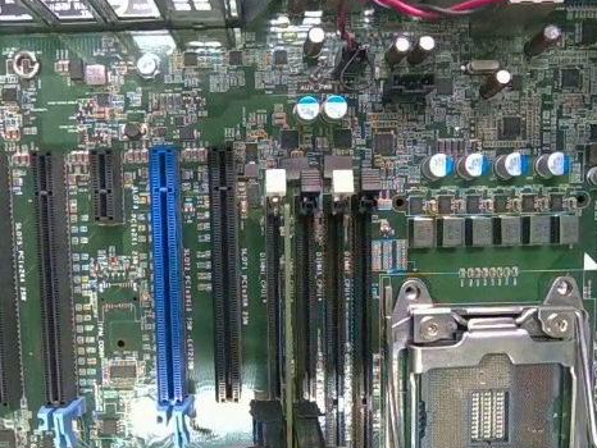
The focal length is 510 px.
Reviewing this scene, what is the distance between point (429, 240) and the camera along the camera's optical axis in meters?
0.183

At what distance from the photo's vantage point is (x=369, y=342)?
18.4 centimetres

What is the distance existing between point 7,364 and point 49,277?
36 millimetres

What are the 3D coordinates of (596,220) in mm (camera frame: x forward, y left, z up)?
(192, -110, 1)

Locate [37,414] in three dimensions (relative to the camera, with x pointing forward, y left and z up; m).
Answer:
(0.177, 0.098, -0.071)

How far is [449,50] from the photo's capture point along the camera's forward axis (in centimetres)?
18.9

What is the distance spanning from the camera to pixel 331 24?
0.607ft

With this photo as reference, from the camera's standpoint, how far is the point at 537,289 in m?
0.191

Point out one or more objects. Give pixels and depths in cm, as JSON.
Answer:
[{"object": "CPU socket", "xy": [492, 384], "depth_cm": 18.7}]

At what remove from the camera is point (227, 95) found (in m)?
0.183

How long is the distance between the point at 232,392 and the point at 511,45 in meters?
0.161

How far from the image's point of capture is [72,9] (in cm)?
16.4

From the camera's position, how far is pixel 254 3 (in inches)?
7.17

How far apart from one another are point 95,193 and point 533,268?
16.1cm

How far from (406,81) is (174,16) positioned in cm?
8.2
